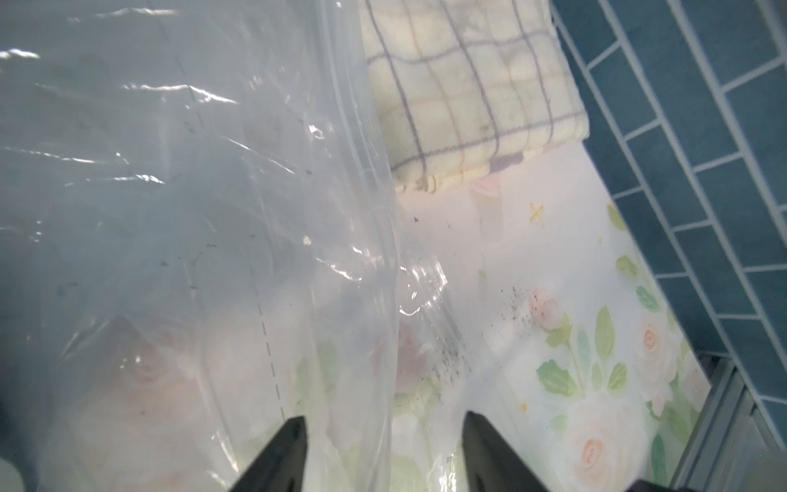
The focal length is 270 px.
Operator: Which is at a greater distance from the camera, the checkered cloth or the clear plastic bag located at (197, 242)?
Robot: the checkered cloth
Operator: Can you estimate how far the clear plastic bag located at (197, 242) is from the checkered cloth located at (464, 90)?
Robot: 20.7 cm
